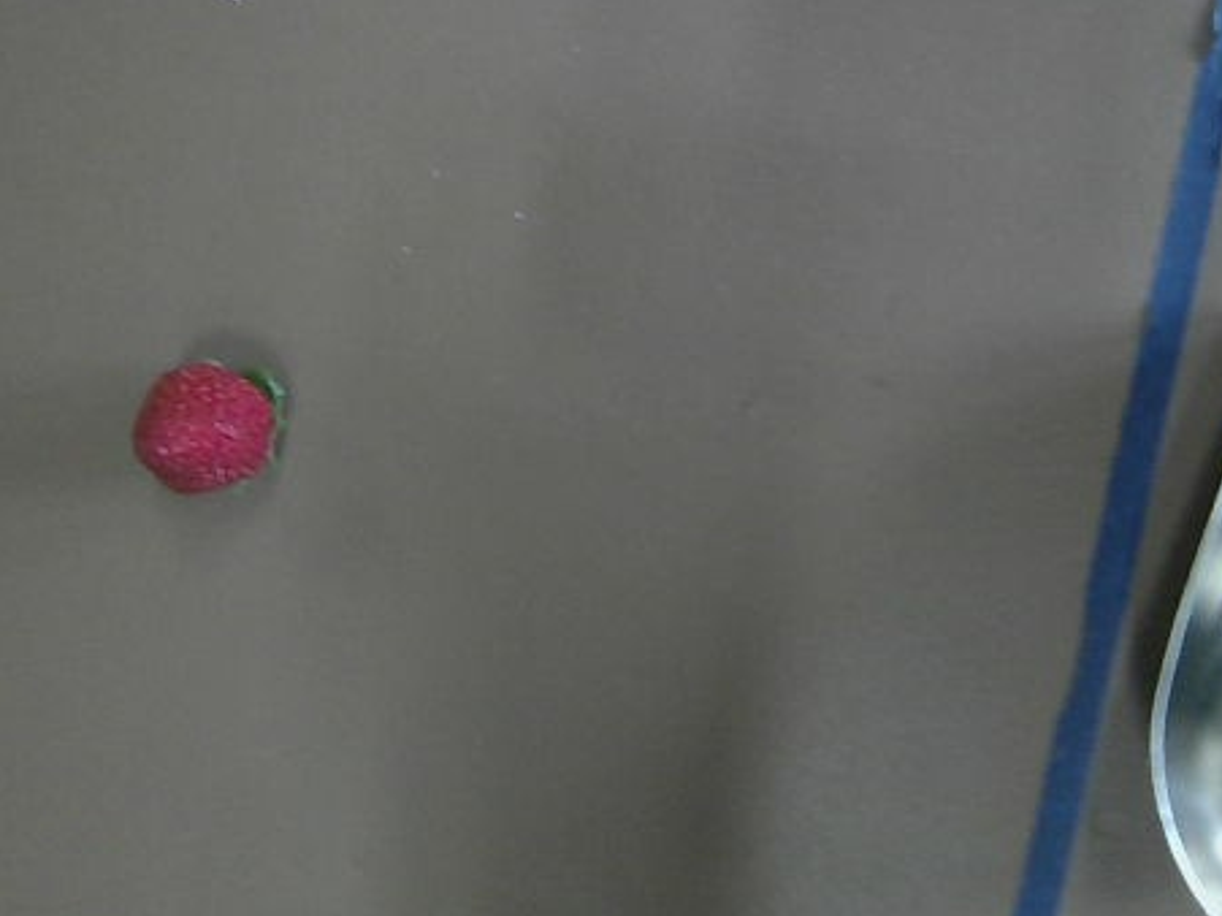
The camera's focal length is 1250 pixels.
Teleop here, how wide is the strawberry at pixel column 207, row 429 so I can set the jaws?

1.3in.

